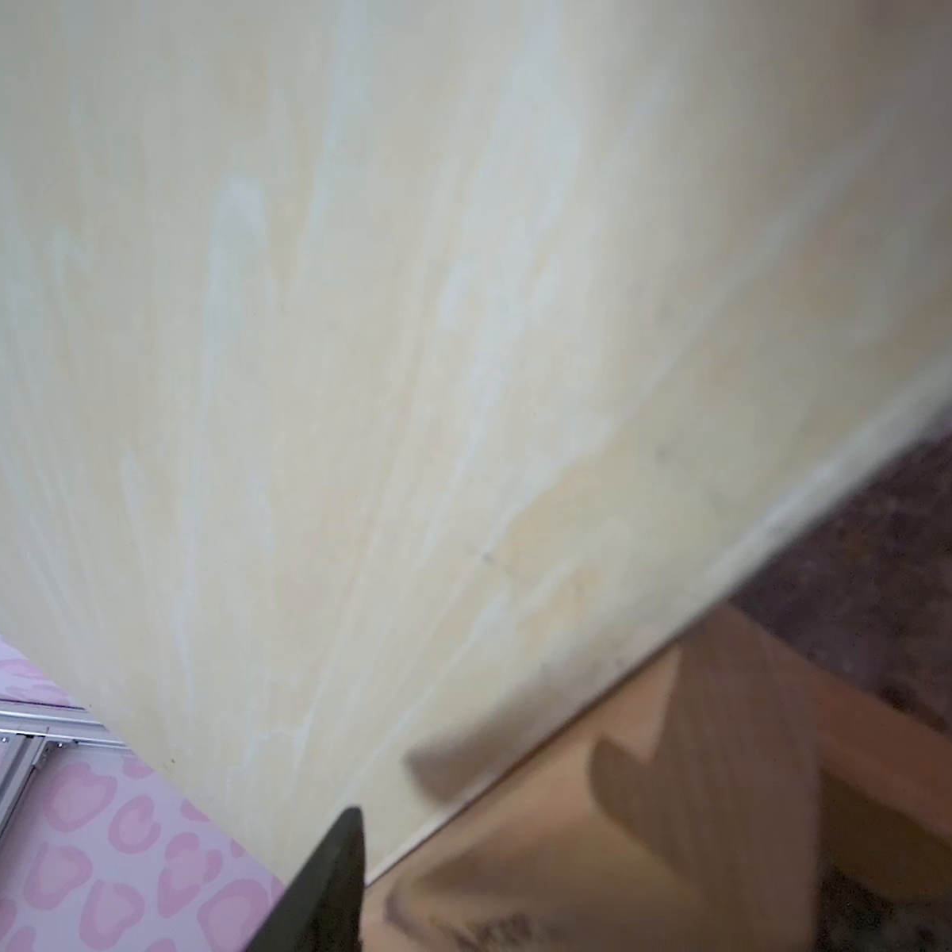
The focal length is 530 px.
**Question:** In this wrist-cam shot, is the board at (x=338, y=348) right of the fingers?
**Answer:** No

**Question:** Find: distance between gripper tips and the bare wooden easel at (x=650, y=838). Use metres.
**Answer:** 0.061

